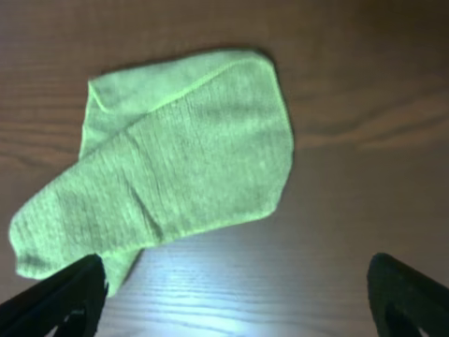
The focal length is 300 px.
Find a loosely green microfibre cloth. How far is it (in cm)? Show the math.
Position in the image: (177, 174)
Opposite edges: (9, 235), (281, 95)
Apparent size = sqrt((281 - 9)^2 + (235 - 95)^2) = 306 px
Actual size: about 30.4 cm
Depth = focal length * actual size / apparent size = 300 * 30.4 / 306 = 29.8 cm
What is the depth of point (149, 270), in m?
0.309
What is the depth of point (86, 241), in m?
0.293
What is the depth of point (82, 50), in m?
0.303
